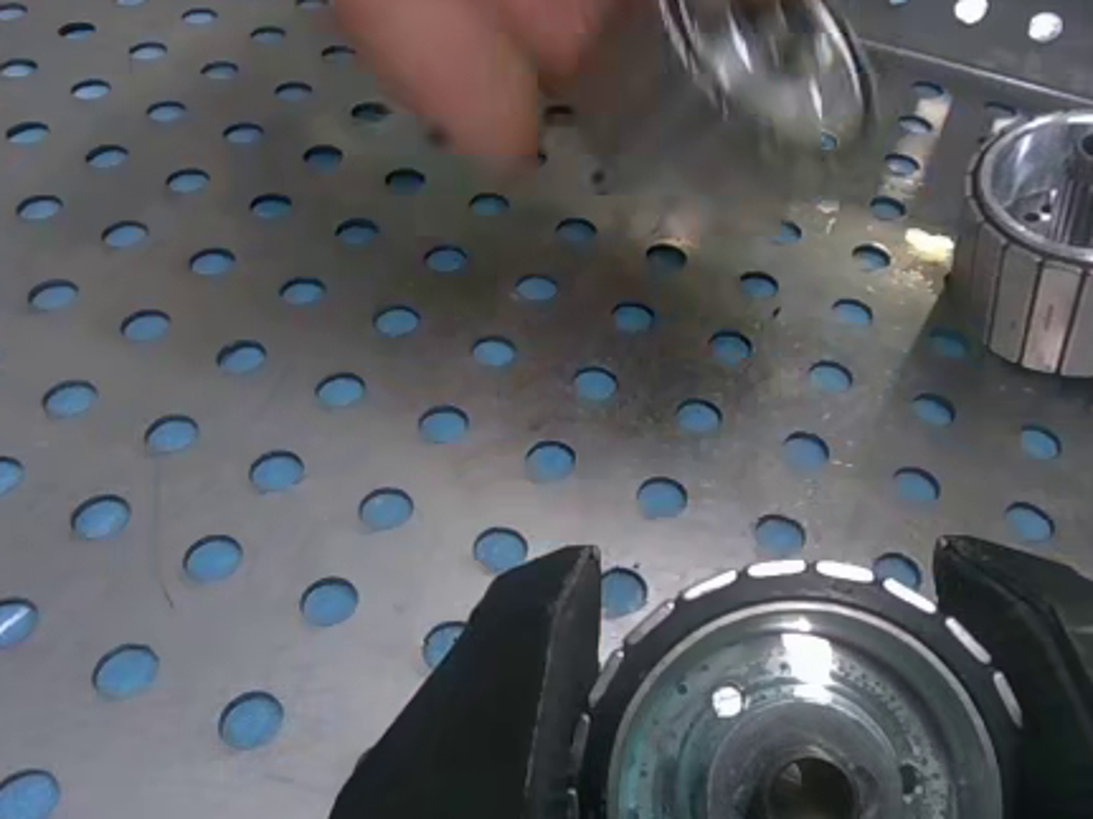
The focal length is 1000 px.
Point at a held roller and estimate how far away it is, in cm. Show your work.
Position in the image: (792, 797)
Opposite edges: (579, 805), (1013, 805)
Size in pixels = 1013 − 579 = 434 px
Physical size ≈ 3.5 cm
Depth = focal length × physical size ÷ size in pixels = 1000 × 3.5 ÷ 434 = 8.1 cm
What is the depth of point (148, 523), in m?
0.120
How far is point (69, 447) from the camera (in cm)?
12.6
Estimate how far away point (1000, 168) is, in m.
0.145
